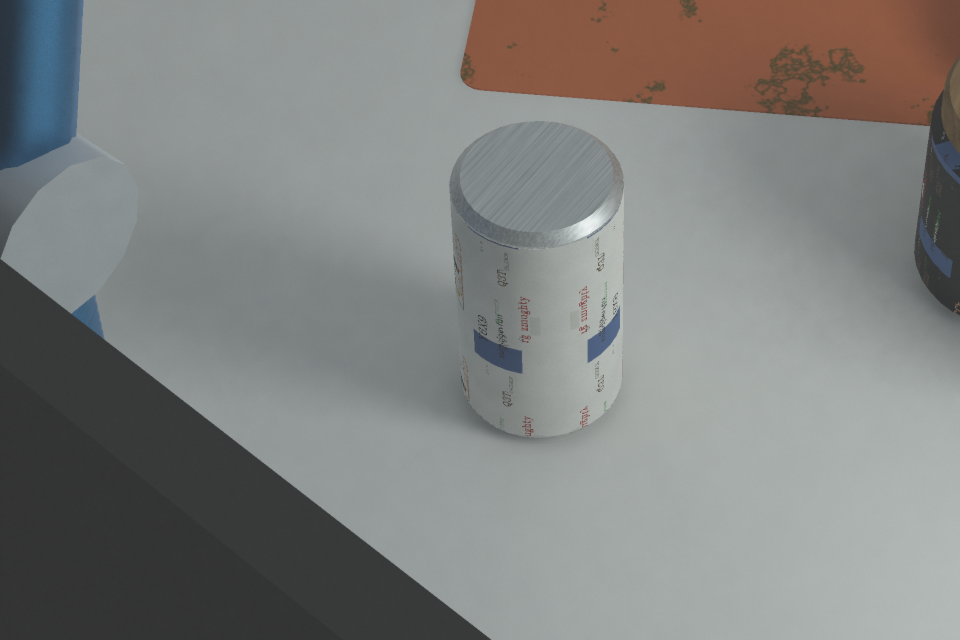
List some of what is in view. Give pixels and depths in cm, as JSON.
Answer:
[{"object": "can", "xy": [539, 277], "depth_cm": 100.4}]

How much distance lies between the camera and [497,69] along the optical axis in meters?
1.221

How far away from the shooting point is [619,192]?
1.006m

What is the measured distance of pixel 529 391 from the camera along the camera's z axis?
1055mm

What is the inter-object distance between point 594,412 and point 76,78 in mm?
274

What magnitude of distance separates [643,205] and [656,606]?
0.211 m

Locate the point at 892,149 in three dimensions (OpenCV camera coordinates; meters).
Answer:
(0.182, -0.075, 1.181)

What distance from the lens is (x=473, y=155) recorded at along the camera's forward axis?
3.338 feet

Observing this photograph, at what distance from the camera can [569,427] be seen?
3.527 ft

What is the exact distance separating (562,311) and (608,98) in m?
0.212

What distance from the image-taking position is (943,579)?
1031 mm

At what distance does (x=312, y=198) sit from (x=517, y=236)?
0.667 ft

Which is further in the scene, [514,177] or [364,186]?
[364,186]

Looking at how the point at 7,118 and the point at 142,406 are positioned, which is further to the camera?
the point at 7,118

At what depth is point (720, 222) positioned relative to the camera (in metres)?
1.156

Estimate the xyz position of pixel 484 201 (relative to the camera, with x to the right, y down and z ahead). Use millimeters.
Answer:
(2, -44, 1002)

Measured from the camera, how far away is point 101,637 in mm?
649

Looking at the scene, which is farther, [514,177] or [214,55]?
[214,55]
